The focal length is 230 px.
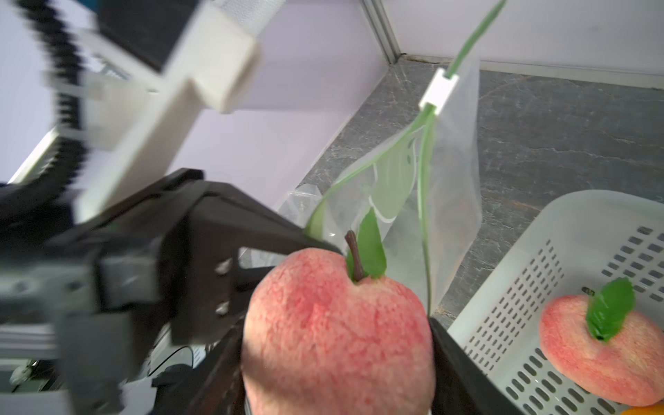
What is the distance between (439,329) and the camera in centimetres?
8.4

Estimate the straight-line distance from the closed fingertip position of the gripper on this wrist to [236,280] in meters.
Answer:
0.05

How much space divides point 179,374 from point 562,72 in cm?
73.0

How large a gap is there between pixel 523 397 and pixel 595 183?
236 mm

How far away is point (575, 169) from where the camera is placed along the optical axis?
0.947ft

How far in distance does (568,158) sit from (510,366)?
0.811ft

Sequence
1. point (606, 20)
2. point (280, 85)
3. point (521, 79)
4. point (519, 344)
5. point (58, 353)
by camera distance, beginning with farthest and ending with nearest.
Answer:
point (280, 85) > point (521, 79) > point (606, 20) > point (519, 344) > point (58, 353)

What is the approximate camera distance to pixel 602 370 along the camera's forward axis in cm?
17.0

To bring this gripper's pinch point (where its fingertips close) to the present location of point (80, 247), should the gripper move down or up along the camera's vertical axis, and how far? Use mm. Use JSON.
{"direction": "up", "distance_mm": 38}

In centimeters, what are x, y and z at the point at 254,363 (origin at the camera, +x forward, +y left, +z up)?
(7.4, 2.5, -4.8)

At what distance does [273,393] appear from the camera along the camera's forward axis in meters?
0.07

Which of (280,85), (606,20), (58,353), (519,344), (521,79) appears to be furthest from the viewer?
(280,85)

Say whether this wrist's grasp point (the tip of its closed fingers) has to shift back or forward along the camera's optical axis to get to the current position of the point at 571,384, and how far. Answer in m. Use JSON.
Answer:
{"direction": "forward", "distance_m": 0.122}

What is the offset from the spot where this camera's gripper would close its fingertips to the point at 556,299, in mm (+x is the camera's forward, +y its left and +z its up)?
(112, -198, -31)

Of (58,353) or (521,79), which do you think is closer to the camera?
(58,353)

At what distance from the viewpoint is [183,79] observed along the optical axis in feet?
0.25

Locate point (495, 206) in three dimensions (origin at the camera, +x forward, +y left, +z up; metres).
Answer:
(0.321, -0.224, -0.006)

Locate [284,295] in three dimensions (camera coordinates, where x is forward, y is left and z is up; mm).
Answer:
(80, 17, -30)

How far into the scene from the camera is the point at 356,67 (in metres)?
0.60

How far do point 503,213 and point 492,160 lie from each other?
8.2cm

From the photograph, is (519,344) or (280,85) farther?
(280,85)

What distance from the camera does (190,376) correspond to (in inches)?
2.59

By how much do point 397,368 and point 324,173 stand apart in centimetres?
50.5

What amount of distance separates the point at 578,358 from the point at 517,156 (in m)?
0.24

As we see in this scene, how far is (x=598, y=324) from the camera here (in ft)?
0.60

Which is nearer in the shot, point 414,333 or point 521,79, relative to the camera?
point 414,333

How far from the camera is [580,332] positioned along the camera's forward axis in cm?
18.4
